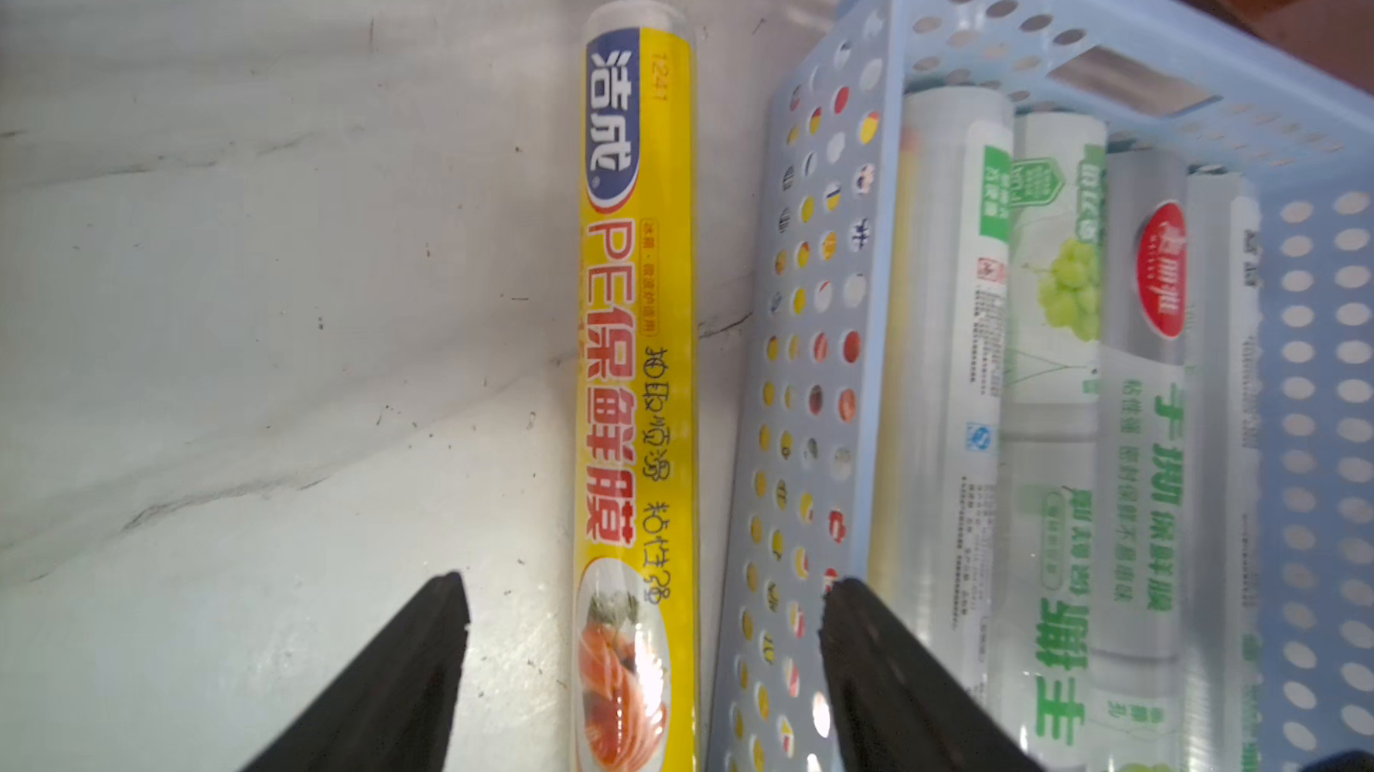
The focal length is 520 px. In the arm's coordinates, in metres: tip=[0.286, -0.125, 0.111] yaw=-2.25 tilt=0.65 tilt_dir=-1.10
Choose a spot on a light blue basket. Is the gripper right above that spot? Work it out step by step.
Light blue basket: pixel (976, 5)
Where the gripper would land: (582, 511)
Error right in the image ≈ 0.108 m
Error up in the image ≈ 0.146 m
Image right, in the arm's axes = (cos(yaw), sin(yaw)) = (cos(-2.25), sin(-2.25)) = (-0.628, -0.778)
Image up, in the arm's axes = (-sin(yaw), cos(yaw)) = (0.778, -0.628)
Move = error right · image right + error up · image up = 0.108 · (-0.628, -0.778) + 0.146 · (0.778, -0.628) = (0.046, -0.176) m
New position = tip + move = (0.286, -0.125) + (0.046, -0.176) = (0.332, -0.301) m
Distance to move = √(0.046² + (-0.176)²) = 0.182 m
Lined up (within 0.02 m)? 0.182 ≥ 0.02, so no
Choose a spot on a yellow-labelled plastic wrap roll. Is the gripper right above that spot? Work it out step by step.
Yellow-labelled plastic wrap roll: pixel (635, 634)
Where the gripper would land: (582, 511)
Error right in the image ≈ 0.016 m
Error up in the image ≈ -0.032 m
Image right, in the arm's axes = (cos(yaw), sin(yaw)) = (cos(-2.25), sin(-2.25)) = (-0.628, -0.778)
Image up, in the arm's axes = (-sin(yaw), cos(yaw)) = (0.778, -0.628)
Move = error right · image right + error up · image up = 0.016 · (-0.628, -0.778) + (-0.032) · (0.778, -0.628) = (-0.035, 0.008) m
New position = tip + move = (0.286, -0.125) + (-0.035, 0.008) = (0.251, -0.117) m
Distance to move = √((-0.035)² + 0.008²) = 0.036 m
Lined up (within 0.02 m)? 0.036 ≥ 0.02, so no
